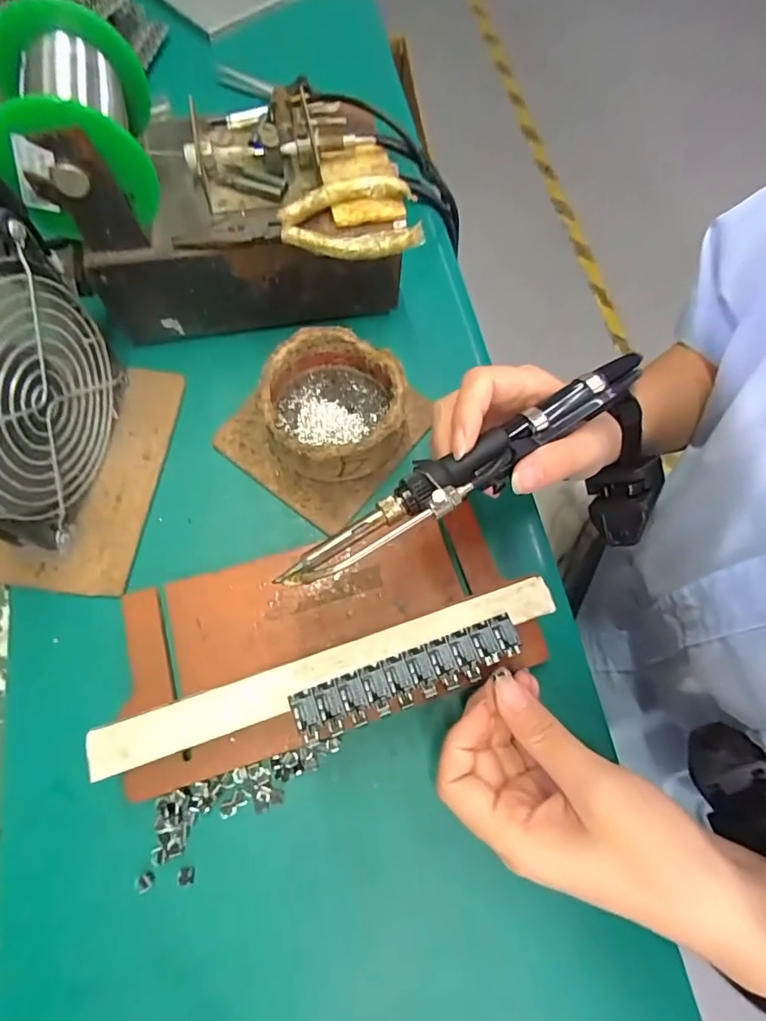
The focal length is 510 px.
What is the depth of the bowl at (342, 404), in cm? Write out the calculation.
Edge pixels: (333, 327), (333, 482)
Real size parallel to the image plane: about 9.2 cm
Apparent size = 482 - 327 = 155 px
Distance = focal length * real size / apparent size = 510 * 9.2 / 155 = 30.3 cm
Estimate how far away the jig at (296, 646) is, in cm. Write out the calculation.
Edge pixels: (85, 743), (548, 586)
Real size parallel to the image plane: about 24.8 cm
Apparent size = sqrt((548 - 85)^2 + (743 - 586)^2) = 489 px
Distance = focal length * real size / apparent size = 510 * 24.8 / 489 = 25.9 cm
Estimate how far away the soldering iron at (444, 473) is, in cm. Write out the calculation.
Edge pixels: (275, 580), (624, 395)
Real size parallel to the image plane: about 18.4 cm
Apparent size = sqrt((624 - 275)^2 + (580 - 395)^2) = 395 px
Distance = focal length * real size / apparent size = 510 * 18.4 / 395 = 23.8 cm
